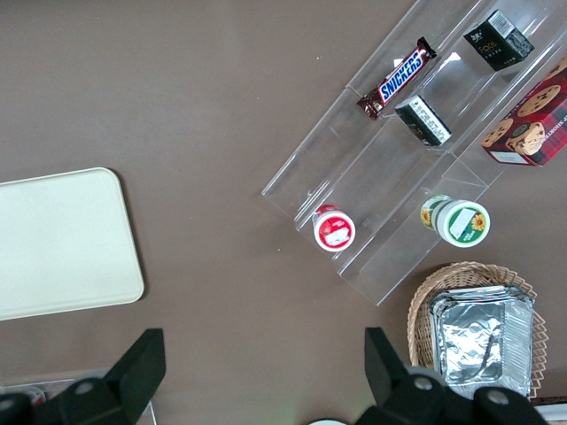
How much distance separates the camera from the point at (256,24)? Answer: 56.5 centimeters.
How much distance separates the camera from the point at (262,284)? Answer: 64.9 centimeters.
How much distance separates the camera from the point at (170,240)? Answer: 63.8 centimeters.
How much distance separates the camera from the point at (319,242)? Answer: 42.3 centimeters.
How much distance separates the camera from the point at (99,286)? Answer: 65.8 centimeters.
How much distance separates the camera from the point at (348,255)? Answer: 59.5 centimeters.
